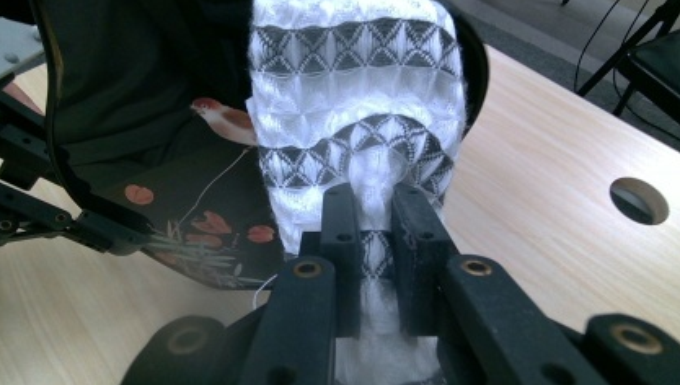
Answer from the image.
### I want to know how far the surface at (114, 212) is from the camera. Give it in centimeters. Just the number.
18.4

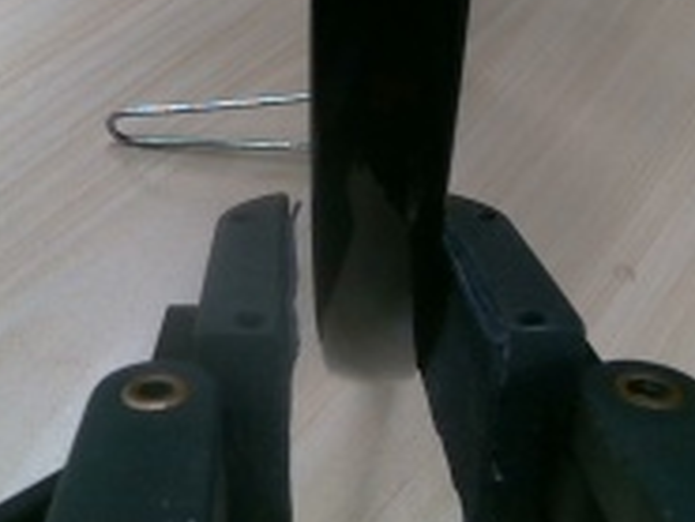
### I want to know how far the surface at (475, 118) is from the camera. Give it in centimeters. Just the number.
25.4

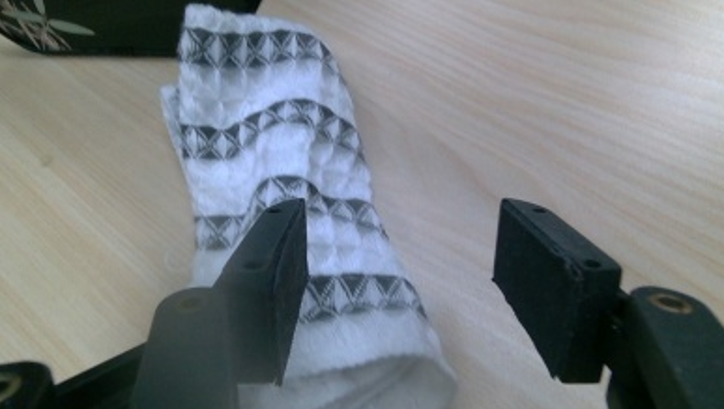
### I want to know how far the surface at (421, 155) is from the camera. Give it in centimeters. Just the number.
17.6

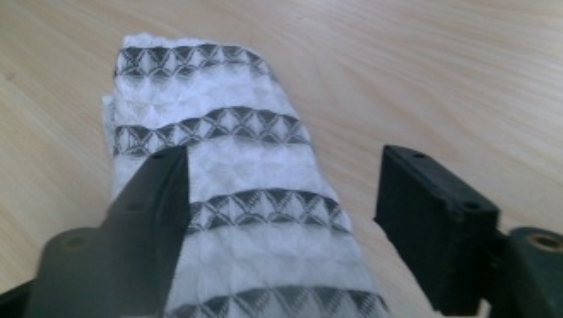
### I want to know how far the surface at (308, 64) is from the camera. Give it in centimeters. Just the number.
19.0

